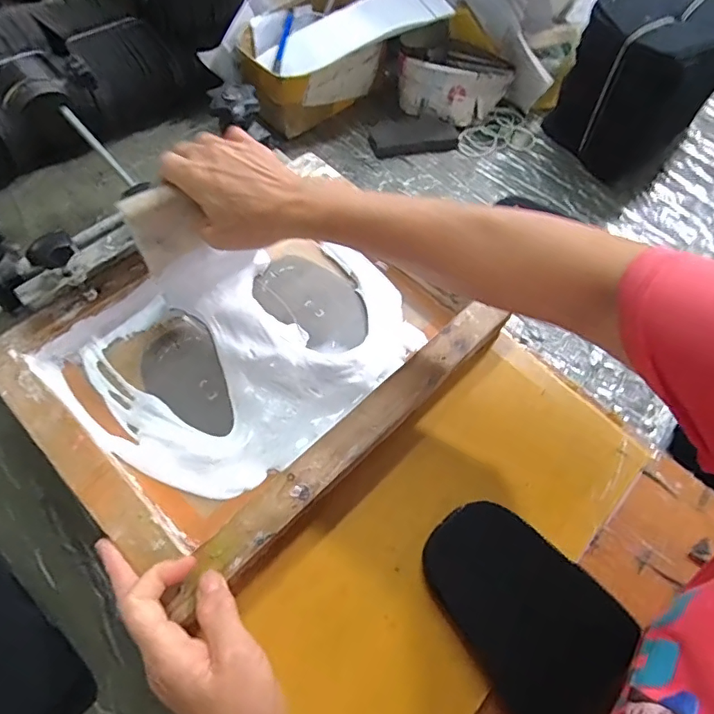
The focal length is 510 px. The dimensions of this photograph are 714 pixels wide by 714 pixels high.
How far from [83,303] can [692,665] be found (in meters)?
0.460

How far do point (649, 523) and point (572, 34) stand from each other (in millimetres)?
569

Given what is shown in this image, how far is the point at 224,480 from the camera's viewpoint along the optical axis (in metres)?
0.388

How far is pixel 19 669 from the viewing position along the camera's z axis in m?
0.374

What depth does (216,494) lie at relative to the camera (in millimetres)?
384

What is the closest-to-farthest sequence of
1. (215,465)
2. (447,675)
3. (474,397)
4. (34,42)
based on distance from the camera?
(447,675) < (215,465) < (474,397) < (34,42)

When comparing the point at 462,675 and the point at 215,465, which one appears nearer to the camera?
the point at 462,675

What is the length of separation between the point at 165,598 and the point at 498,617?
0.222 metres

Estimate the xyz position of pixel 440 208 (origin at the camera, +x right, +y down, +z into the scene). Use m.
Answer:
(0.055, -0.098, 0.327)

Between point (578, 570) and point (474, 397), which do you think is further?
point (474, 397)

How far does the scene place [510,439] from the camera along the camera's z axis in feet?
1.410

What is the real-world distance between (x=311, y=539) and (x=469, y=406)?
172 mm

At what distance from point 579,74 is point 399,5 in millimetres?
239

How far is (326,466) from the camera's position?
1.221ft

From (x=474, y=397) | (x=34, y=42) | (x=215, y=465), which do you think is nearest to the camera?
(x=215, y=465)

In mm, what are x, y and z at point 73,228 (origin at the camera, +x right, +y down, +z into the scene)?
(-341, -156, 608)

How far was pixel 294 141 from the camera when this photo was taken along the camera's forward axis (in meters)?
0.657

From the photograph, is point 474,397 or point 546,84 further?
point 546,84

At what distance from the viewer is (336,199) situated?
0.338 metres

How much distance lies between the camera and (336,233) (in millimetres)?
346

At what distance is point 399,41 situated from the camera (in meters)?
0.619

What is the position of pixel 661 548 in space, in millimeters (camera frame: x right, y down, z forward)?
(233, 146, 393)

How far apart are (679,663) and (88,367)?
0.438 meters
